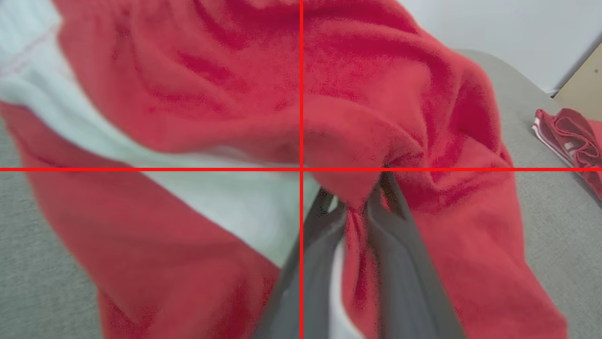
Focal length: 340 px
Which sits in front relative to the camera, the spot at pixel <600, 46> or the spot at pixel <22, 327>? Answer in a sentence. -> The spot at pixel <22, 327> is closer to the camera.
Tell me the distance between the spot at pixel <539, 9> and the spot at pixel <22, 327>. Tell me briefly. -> Around 99.0 cm.
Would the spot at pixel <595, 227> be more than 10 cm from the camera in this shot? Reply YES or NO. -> YES
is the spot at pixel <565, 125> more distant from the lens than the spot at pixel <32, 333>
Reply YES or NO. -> YES
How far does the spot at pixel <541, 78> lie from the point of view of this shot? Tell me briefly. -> Somewhere near 95.4 cm.
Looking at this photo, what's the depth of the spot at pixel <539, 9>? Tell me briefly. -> 71.2 cm, roughly.
